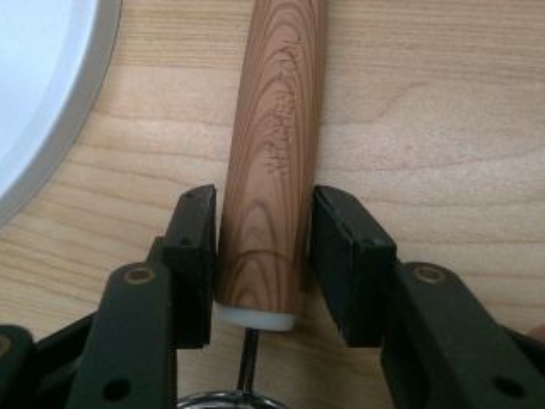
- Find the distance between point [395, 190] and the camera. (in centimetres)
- ~11.0 cm
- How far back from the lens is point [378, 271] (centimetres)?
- ~7.3 cm
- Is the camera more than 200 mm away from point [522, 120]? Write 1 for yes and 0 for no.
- 0
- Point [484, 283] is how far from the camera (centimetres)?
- ~10.4 cm
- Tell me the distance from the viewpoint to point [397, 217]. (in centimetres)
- ~10.9 cm
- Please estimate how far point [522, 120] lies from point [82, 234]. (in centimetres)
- ~14.1 cm
